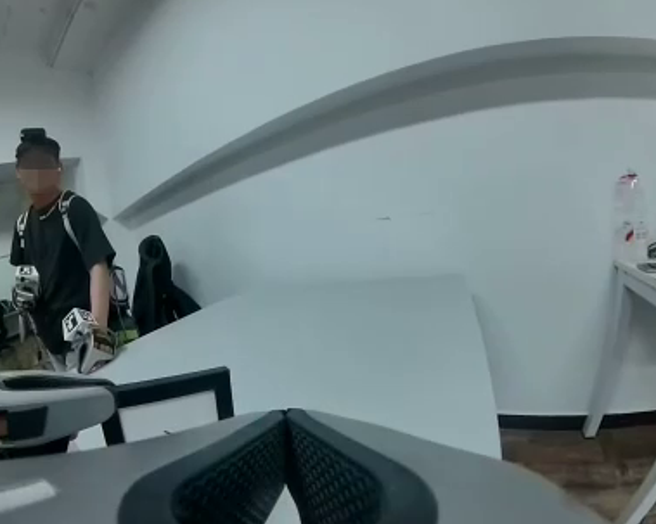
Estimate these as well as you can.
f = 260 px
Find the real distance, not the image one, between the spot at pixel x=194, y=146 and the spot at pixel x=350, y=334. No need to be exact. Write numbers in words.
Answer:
one hundred twenty-seven centimetres
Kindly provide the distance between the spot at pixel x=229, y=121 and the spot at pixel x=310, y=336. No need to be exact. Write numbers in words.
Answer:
one hundred five centimetres
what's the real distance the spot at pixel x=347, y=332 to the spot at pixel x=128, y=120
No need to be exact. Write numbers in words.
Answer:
two hundred fourteen centimetres
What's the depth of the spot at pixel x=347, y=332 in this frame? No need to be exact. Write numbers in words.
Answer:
fifty-eight centimetres
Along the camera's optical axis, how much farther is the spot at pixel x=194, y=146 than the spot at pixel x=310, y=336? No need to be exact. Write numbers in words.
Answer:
sixty-four centimetres
